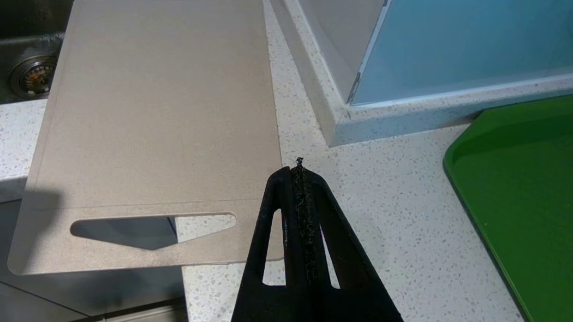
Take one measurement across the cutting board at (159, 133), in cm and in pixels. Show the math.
Real size ~ 25.6 cm
Opposite edges: (39, 136), (278, 132)
Size in pixels = sqrt((278 - 39)**2 + (136 - 132)**2) = 239 px
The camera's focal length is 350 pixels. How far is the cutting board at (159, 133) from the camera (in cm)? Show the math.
Distance from the camera = focal length * real size / size in pixels = 350 * 25.6 / 239 = 37.5 cm
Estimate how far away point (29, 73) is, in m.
0.715
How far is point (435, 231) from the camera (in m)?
0.350
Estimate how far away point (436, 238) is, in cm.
34.7
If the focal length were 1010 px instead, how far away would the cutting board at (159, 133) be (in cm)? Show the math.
Distance from the camera = focal length * real size / size in pixels = 1010 * 25.6 / 239 = 108.2 cm
